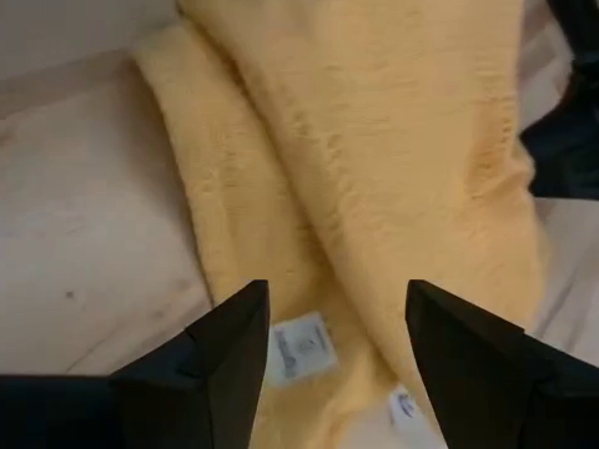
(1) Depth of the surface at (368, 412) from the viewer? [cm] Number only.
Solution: 21.9
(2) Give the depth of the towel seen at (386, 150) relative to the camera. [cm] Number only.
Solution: 19.6
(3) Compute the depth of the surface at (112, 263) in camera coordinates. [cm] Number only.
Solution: 16.2
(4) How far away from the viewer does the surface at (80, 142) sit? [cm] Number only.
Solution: 16.5
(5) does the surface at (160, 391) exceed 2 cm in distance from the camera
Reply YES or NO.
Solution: YES
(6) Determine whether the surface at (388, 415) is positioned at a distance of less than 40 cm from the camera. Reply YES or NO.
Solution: YES
